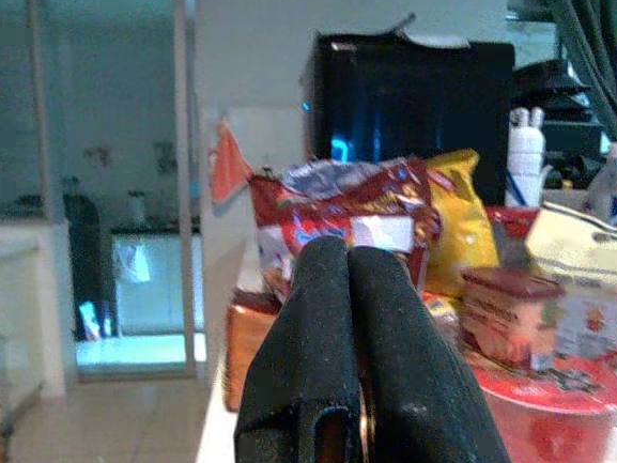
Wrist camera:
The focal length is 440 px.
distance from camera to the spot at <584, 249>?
46.0 cm.
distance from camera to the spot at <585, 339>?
45.2 cm.
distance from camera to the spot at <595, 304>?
43.9 cm.
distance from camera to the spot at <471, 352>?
43.4 cm.
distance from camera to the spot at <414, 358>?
6.1 cm.
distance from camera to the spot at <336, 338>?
6.4 cm.
